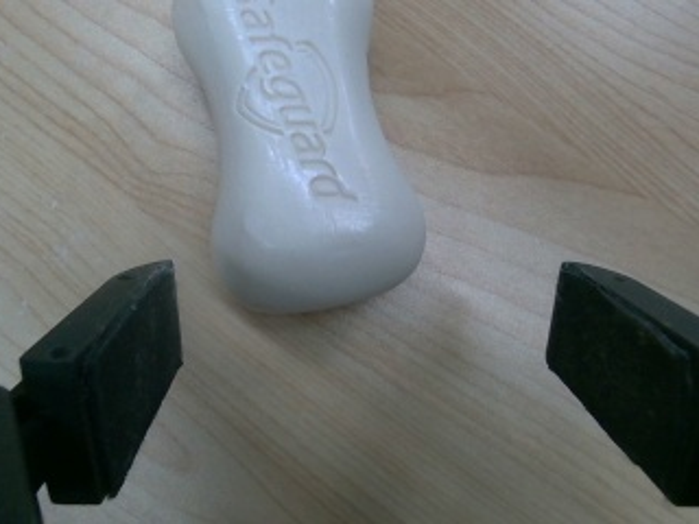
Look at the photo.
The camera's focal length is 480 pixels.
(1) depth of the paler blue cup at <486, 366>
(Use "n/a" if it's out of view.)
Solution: n/a
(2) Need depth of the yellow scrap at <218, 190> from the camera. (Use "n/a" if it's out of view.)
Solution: n/a
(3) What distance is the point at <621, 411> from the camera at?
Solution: 78 millimeters
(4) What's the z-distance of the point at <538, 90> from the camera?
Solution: 141 millimeters
